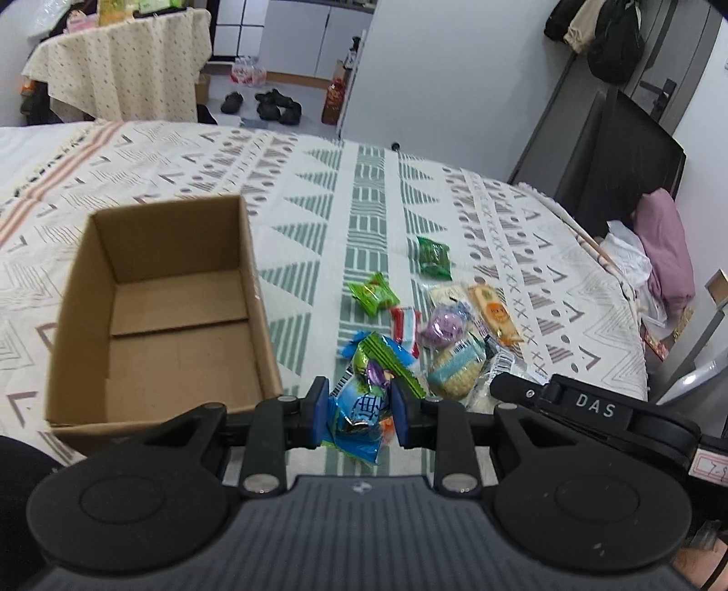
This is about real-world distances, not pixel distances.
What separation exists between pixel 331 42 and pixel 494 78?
1.409 metres

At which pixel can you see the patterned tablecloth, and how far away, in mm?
[319, 182], 504 mm

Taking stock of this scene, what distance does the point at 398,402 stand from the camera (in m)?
0.115

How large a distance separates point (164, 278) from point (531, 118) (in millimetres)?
1664

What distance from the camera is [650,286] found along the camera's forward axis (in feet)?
1.808

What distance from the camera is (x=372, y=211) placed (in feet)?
1.571

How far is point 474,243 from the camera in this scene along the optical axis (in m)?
0.479

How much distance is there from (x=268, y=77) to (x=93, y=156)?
2208 mm

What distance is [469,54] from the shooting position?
112.4 centimetres

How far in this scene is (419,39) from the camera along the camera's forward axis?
110.6cm

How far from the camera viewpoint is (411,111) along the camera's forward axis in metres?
1.378

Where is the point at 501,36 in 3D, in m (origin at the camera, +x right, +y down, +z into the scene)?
(0.608, -1.149, 1.023)

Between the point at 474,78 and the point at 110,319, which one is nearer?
the point at 110,319

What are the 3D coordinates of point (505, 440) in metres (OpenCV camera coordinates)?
(0.038, 0.036, 0.078)

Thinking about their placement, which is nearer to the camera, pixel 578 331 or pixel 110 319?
pixel 110 319

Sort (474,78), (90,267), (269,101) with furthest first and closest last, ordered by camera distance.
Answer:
1. (269,101)
2. (474,78)
3. (90,267)

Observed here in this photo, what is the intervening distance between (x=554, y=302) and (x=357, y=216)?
1.020 feet

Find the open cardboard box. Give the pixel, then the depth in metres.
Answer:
(159, 318), 0.270 metres

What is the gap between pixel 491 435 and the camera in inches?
3.53

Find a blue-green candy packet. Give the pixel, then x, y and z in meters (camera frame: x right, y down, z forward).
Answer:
(362, 407), at (0.001, 0.043, 0.133)
